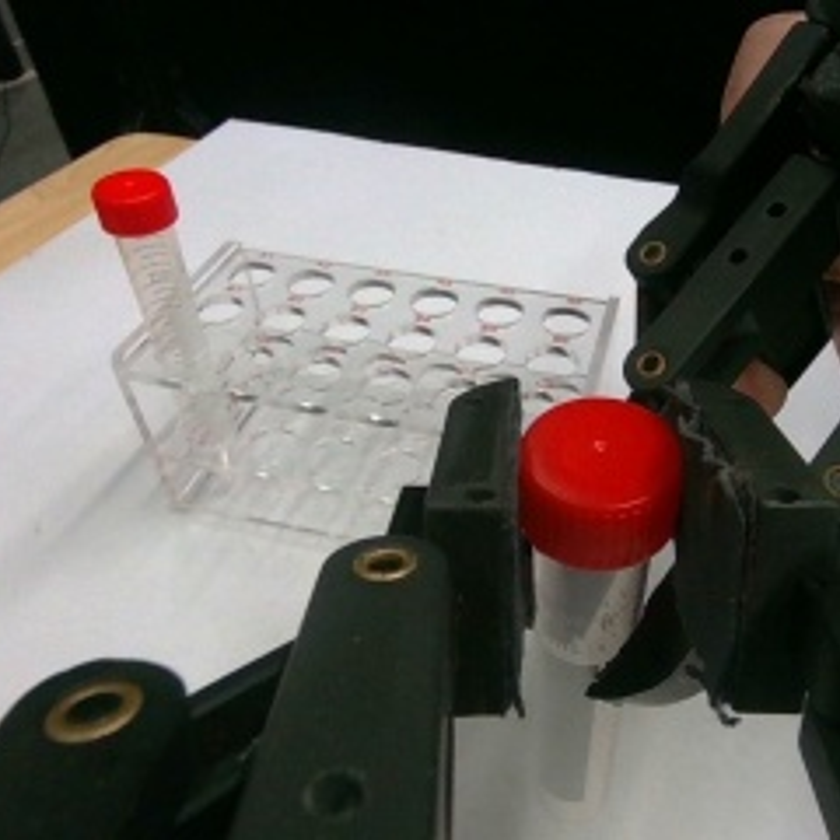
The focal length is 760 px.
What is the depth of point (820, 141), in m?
0.13
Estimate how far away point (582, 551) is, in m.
0.09
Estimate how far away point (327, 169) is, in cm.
49.8
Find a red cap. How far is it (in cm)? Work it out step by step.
Position in the image: (131, 194)
Opposite edges: (100, 214), (170, 191)
Apparent span = sqrt((170 - 100)^2 + (214 - 191)^2) = 74 px
Real span ≈ 1.9 cm
Distance = focal length * real span / apparent span = 760 * 1.9 / 74 = 19.5 cm
